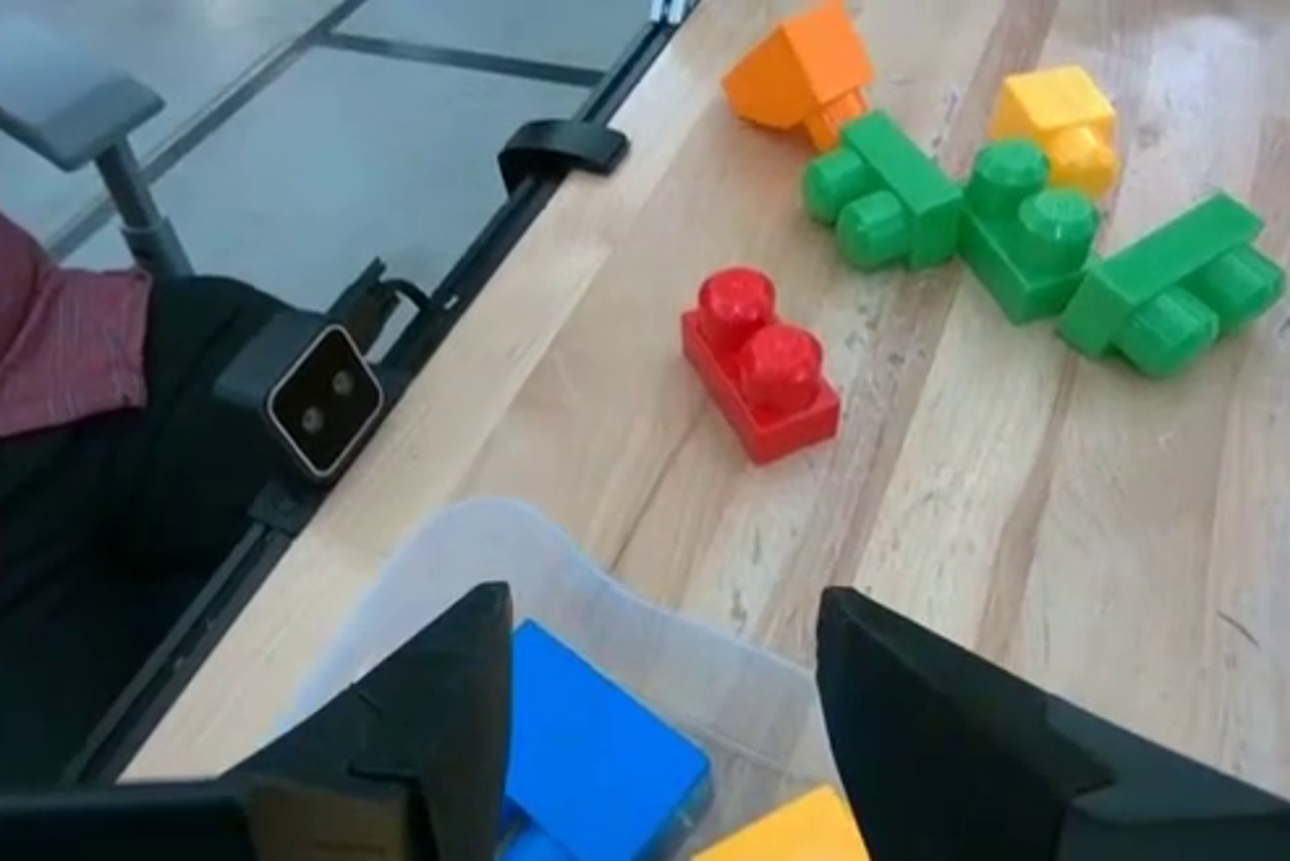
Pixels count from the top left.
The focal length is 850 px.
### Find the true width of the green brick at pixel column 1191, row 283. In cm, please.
4.1 cm

